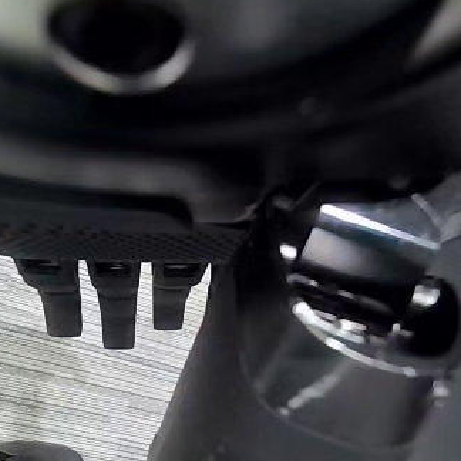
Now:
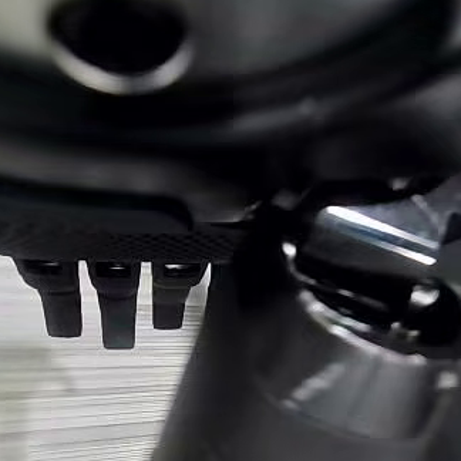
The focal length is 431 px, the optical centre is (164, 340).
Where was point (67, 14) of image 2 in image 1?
on the gripper
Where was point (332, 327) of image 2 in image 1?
moved
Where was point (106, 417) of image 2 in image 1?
hidden
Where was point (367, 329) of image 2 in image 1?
on the gripper
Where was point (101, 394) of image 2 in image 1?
hidden
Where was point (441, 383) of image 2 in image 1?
on the gripper
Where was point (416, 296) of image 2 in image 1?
on the gripper
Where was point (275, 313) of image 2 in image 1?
on the gripper
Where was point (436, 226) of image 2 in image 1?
on the gripper
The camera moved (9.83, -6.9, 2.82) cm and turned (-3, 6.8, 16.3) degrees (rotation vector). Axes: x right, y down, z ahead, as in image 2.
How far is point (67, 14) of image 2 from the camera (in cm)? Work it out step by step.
Same point in image 1: it moves with the camera, so can't triangulate
Depth by eye ≈ 4.0 cm
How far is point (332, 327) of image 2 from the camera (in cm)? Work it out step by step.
Same point in image 1: it moved, so can't triangulate
Depth by eye ≈ 6.8 cm
